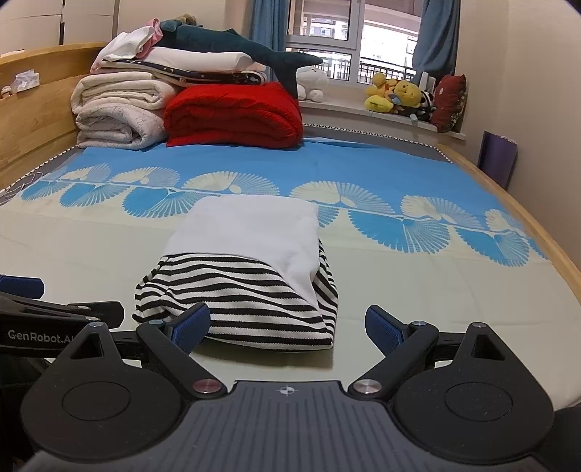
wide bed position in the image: <417, 290>
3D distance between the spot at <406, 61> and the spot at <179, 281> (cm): 239
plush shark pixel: <232, 39>
